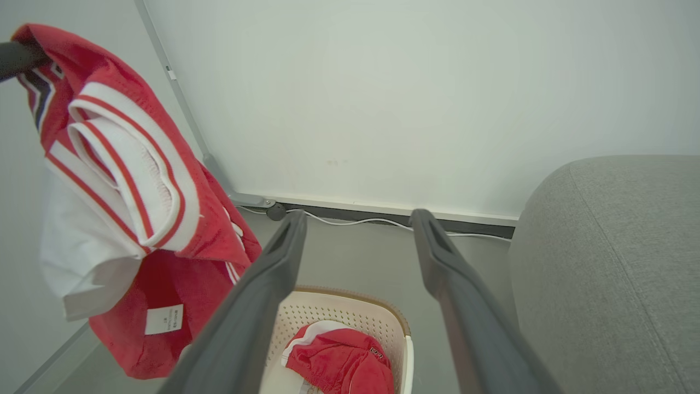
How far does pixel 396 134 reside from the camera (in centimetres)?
61.5

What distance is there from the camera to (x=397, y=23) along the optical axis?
49.1 cm

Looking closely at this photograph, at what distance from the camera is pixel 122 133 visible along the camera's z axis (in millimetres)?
142

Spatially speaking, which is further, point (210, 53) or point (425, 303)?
point (210, 53)

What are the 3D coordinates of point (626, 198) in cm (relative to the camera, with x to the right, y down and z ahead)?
(30.8, 0.3, 28.8)

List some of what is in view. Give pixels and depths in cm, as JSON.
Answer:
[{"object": "hanging jersey", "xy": [126, 163], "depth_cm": 14.0}, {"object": "seat", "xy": [612, 245], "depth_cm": 25.7}, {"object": "shorts", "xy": [339, 364], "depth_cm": 42.5}]

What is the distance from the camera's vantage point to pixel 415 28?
1.601 ft

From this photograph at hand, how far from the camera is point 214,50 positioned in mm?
625

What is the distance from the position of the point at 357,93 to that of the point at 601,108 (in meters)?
0.46

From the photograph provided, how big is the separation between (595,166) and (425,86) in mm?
314

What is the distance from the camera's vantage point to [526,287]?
1.272 feet

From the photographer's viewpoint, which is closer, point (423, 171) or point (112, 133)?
point (112, 133)

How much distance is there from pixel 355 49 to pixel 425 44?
0.443 feet

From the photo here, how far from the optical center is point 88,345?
21.16 inches

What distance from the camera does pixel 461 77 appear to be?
20.09 inches

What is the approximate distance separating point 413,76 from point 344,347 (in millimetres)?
515

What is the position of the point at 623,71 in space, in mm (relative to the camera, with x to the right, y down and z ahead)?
(454, -205, 424)

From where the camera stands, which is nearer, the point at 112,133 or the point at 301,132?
the point at 112,133
